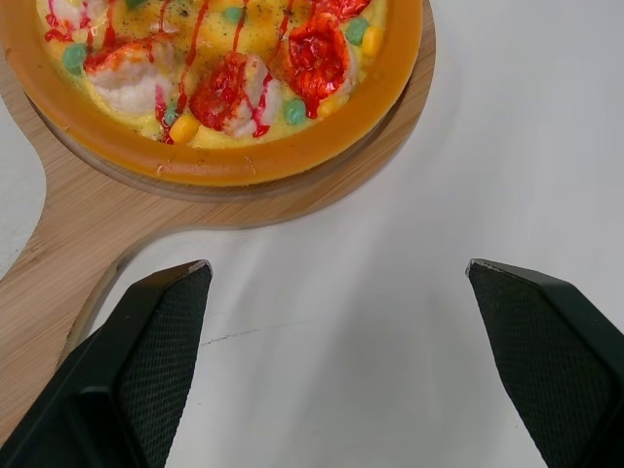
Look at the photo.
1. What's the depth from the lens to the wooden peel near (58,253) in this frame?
Maybe 0.147 m.
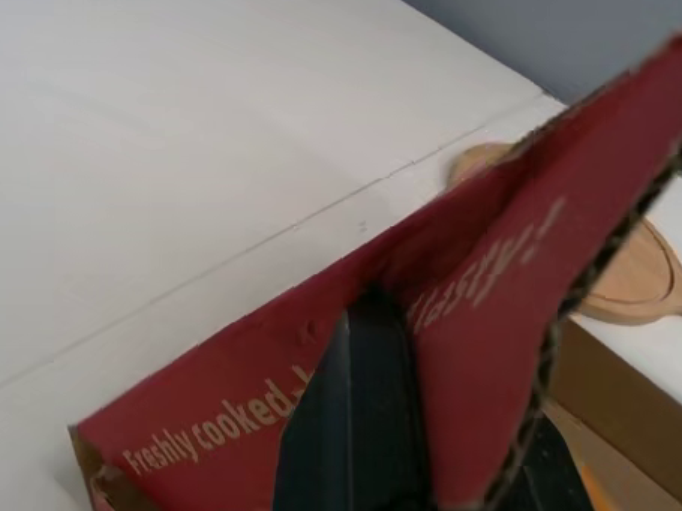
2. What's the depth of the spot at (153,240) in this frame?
Maybe 0.330 m.
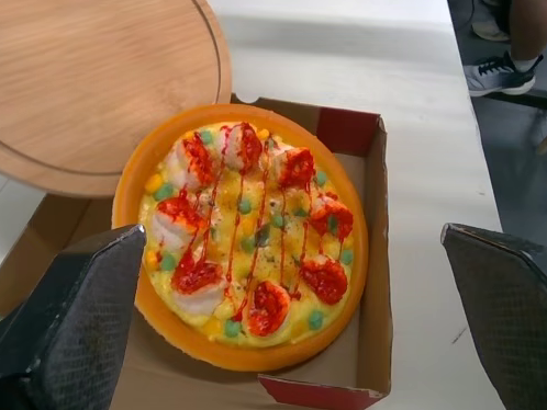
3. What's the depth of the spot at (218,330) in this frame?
Maybe 0.249 m.
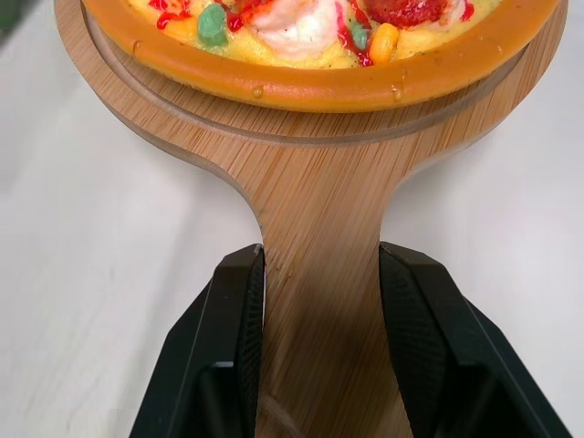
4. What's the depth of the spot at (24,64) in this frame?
Maybe 0.179 m.
